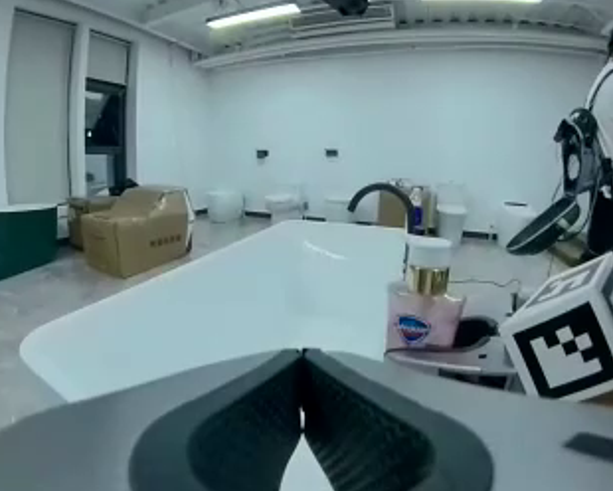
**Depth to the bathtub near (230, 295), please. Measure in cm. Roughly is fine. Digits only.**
116

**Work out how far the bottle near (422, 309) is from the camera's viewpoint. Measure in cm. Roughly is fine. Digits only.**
25

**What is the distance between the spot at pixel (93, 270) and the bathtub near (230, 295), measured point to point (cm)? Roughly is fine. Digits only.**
185

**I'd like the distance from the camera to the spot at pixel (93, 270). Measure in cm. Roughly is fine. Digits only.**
223

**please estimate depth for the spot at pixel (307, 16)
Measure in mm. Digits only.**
2915

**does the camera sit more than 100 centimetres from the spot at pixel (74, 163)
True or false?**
true

